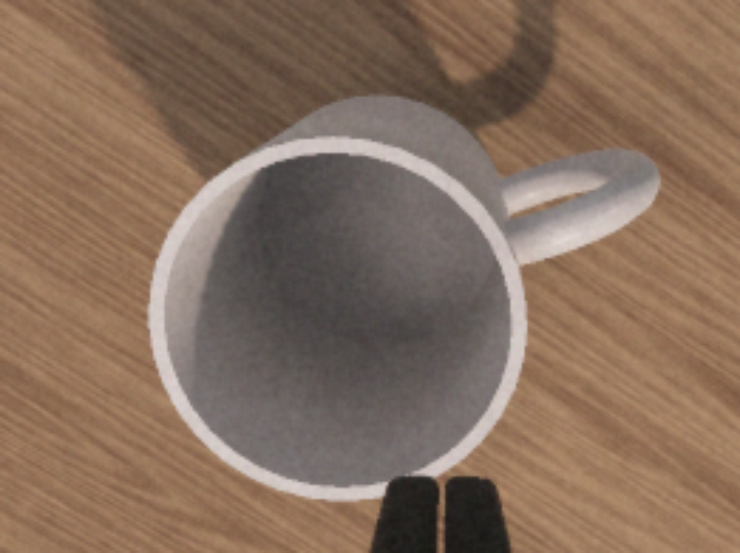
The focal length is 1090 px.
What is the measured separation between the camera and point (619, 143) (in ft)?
1.009

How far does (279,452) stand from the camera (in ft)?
0.780

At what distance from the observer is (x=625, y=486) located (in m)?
0.332

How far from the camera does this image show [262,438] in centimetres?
24.0

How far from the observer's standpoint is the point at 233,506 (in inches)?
13.59

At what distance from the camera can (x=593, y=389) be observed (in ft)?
1.069

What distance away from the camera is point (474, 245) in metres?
0.314

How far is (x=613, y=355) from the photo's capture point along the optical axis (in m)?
0.323

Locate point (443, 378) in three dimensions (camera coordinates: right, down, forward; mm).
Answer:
(19, 26, 273)
